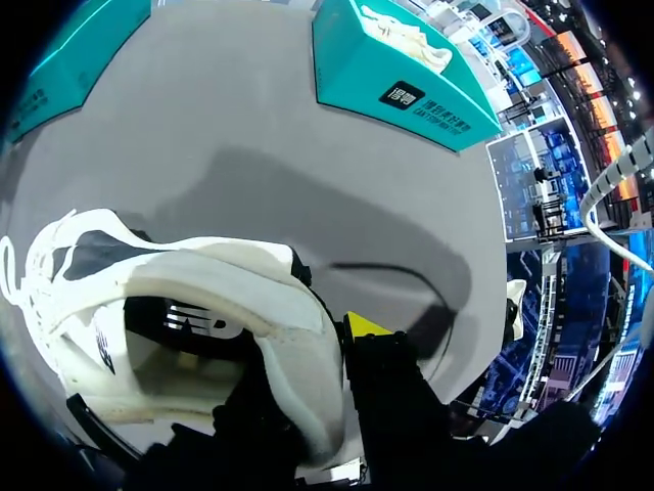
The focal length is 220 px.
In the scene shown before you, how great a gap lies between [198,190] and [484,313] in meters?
0.633

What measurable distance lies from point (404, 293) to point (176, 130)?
0.384m

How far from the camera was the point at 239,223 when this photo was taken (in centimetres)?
21.8

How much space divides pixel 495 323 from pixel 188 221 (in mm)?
733

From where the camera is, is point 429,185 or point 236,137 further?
point 429,185

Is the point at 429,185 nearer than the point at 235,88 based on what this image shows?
No

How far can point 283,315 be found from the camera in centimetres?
7.4

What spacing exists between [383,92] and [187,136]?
26.9 centimetres

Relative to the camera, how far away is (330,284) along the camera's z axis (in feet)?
0.838

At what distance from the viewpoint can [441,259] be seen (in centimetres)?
35.5

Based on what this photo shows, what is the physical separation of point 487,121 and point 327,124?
0.307 meters

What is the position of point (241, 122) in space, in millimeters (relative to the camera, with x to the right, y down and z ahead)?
(-114, -142, 230)

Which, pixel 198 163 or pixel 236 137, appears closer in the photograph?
pixel 198 163

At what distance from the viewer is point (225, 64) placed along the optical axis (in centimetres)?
22.3

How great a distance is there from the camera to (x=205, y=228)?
20.1cm

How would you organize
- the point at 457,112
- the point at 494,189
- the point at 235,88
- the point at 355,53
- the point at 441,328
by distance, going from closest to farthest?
the point at 355,53
the point at 235,88
the point at 457,112
the point at 441,328
the point at 494,189

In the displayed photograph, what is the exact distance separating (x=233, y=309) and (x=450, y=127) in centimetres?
44.0

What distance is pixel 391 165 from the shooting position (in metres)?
0.328

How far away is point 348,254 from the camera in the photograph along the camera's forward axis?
272 millimetres

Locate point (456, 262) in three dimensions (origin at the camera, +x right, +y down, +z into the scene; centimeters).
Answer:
(24.6, 5.3, 37.7)

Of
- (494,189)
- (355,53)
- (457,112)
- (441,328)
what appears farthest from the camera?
(494,189)

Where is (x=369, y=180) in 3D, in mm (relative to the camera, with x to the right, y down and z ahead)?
(54, -79, 302)

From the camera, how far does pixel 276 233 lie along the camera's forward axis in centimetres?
23.5
